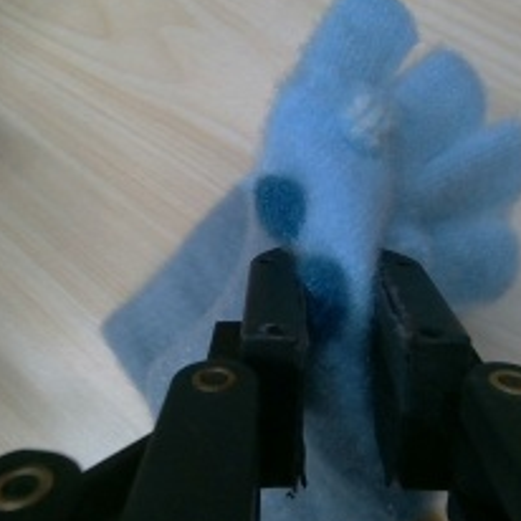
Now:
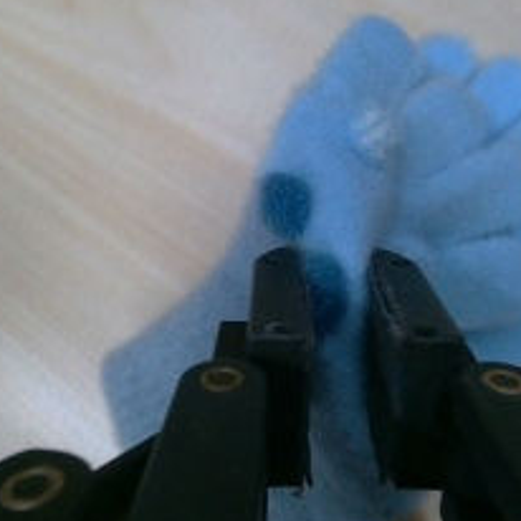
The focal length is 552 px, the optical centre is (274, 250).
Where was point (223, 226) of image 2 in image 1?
[221, 198]
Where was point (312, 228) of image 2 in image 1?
moved
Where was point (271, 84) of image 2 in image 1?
[261, 87]
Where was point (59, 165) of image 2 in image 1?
[99, 156]
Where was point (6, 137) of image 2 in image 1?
[60, 136]
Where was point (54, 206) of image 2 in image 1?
[94, 186]
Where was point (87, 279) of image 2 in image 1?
[117, 241]
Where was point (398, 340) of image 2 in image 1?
on the gripper
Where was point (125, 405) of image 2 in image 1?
[143, 335]
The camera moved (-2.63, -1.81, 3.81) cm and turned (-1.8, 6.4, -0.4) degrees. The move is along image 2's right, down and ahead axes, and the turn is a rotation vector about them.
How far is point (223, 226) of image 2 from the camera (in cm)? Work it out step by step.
In image 1: (221, 198)
Lens distortion: small
Without the rotation = (221, 198) rotated by (1.8, -6.4, 0.4) degrees = (158, 179)
Disparity in x = 158 - 223 = -65 px
Pixels from centre = 158 - 274 = -116 px
Depth = (focal length * move right - pixels from centre * move ahead) / disparity = (552 * (-2.63) - (-116) * 3.81) / (-65) = (-1451.76 - (-441.96)) / (-65) = -1009.8 / (-65) = 15.5 cm
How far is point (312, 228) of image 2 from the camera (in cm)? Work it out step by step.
In image 1: it moved, so can't triangulate
Depth by eye: about 11.1 cm
